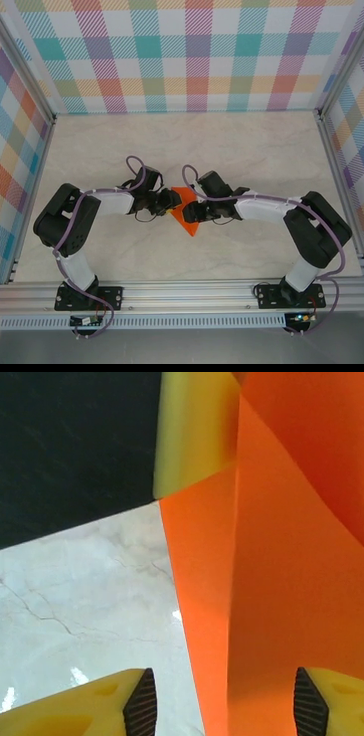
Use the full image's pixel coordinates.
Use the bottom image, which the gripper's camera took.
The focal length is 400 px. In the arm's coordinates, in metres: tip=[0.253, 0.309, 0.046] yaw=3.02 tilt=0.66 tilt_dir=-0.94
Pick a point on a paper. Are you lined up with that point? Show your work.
Paper: pixel (304, 568)
Spot straight below the gripper: (273, 652)
Gap right in the picture ≈ 0.011 m
Gap up in the picture ≈ 0.027 m
Picture right, in the arm's axes = (cos(yaw), sin(yaw)) = (cos(3.02), sin(3.02)) = (-0.993, 0.121)
Picture up, in the arm's axes = (-sin(yaw), cos(yaw)) = (-0.121, -0.993)
Move = gap right × picture right + gap up × picture up = 0.011 × (-0.993, 0.121) + 0.027 × (-0.121, -0.993) = (-0.014, -0.025) m
Goal = tip + move = (0.253, 0.309) + (-0.014, -0.025) = (0.239, 0.284) m
Distance to move = √((-0.014)² + (-0.025)²) = 0.029 m
Lined up (within 0.02 m)? 0.029 ≥ 0.02, so no
